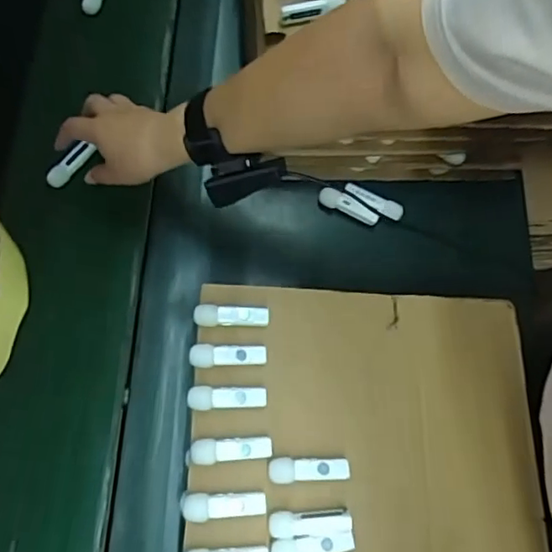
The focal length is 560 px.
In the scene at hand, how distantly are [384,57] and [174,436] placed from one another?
381 millimetres

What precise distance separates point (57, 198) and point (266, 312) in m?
0.254

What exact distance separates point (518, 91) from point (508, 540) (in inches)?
15.37

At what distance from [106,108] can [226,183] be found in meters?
0.154

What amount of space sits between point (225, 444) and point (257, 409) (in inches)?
1.51

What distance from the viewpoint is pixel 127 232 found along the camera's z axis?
586 mm

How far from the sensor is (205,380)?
1.580ft

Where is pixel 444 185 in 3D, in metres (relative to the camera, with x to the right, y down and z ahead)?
(0.185, -0.100, 0.618)

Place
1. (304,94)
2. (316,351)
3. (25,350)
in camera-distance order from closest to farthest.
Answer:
(304,94) → (316,351) → (25,350)

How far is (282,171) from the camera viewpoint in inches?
18.57

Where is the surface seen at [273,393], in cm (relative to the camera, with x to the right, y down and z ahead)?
(-0.2, 9.9, 48.7)

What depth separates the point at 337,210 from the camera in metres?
0.598

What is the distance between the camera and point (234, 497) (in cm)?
45.7

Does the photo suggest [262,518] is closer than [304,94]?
No

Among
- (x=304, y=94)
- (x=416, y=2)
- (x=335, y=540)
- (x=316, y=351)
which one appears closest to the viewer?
(x=416, y=2)

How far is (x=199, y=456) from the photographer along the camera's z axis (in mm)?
462

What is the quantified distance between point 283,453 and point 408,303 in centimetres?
17.6

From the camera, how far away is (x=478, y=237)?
59.3cm

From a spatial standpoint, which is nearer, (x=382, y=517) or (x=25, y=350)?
(x=382, y=517)

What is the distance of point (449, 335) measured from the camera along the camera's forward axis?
533 millimetres

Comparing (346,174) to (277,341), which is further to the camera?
(346,174)

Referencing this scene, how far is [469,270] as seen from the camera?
1.976ft

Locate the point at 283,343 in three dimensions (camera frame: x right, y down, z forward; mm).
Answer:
(7, 59, 499)
